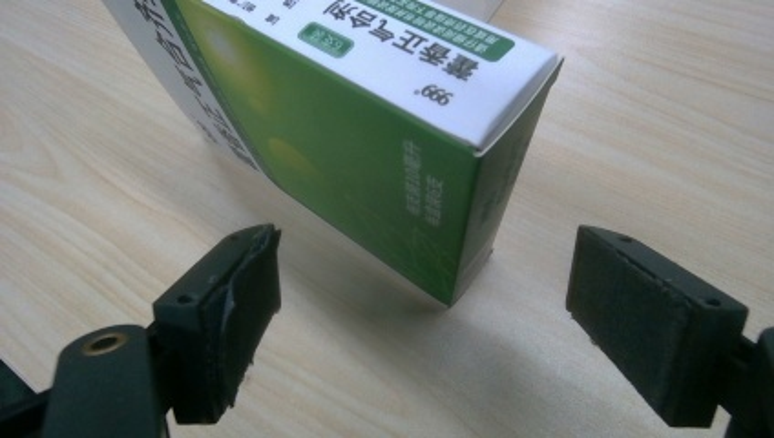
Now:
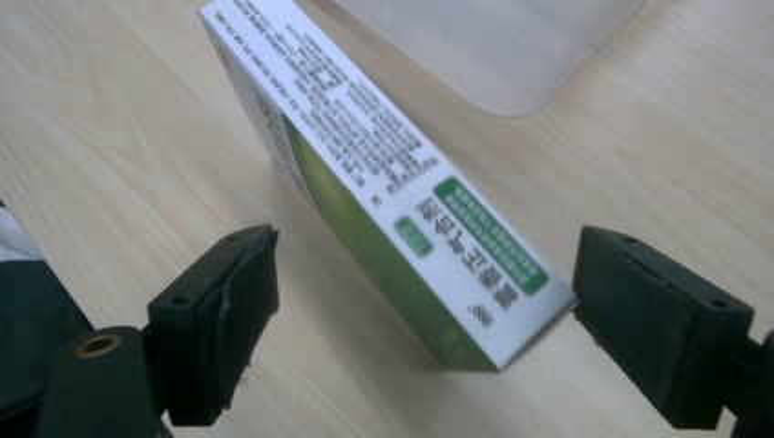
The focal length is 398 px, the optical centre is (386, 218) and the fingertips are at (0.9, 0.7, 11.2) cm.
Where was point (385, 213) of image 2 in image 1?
[285, 27]
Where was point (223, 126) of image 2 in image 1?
[146, 120]
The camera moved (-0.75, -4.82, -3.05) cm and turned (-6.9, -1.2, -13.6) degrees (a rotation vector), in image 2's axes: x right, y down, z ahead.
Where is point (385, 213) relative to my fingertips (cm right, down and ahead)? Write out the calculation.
Match in image 1: (285, 27)
Lens distortion: small
Without the rotation = (285, 27) rotated by (6.9, 1.2, 13.6) degrees = (344, -54)
Disparity in y = -54 - 213 = -267 px
Pixels from centre = -54 - 218 = -272 px
Depth = (focal length * move down - pixels from centre * move ahead) / disparity = (398 * (-4.82) - (-272) * (-3.05)) / (-267) = (-1918.36 - 829.6) / (-267) = -2747.96 / (-267) = 10.3 cm
Right of the camera = (x - centre x) * depth / focal length = (385 - 386) * 10.3 / 398 = 0.0 cm
Down from the camera = (y - centre y) * depth / focal length = (213 - 218) * 10.3 / 398 = -0.1 cm
Offset = (right, down, depth) - fingertips = (0.0, -0.1, 10.3) - (0.9, 0.7, 11.2) = (-0.9, -0.8, -0.9) cm
Between the fingers? maybe
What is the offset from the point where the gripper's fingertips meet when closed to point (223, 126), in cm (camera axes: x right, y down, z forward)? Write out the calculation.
Match in image 1: (146, 120)
Lens distortion: small
Without the rotation = (146, 120) rotated by (6.9, 1.2, 13.6) degrees = (183, 14)
Disparity in y = 14 - 126 = -112 px
Pixels from centre = 14 - 218 = -204 px
Depth = (focal length * move down - pixels from centre * move ahead) / disparity = (398 * (-4.82) - (-204) * (-3.05)) / (-112) = (-1918.36 - 622.2) / (-112) = -2540.56 / (-112) = 22.7 cm
Right of the camera = (x - centre x) * depth / focal length = (223 - 386) * 22.7 / 398 = -9.3 cm
Down from the camera = (y - centre y) * depth / focal length = (126 - 218) * 22.7 / 398 = -5.2 cm
Offset = (right, down, depth) - fingertips = (-9.3, -5.2, 22.7) - (0.9, 0.7, 11.2) = (-10.2, -5.9, 11.5) cm
Between the fingers? no
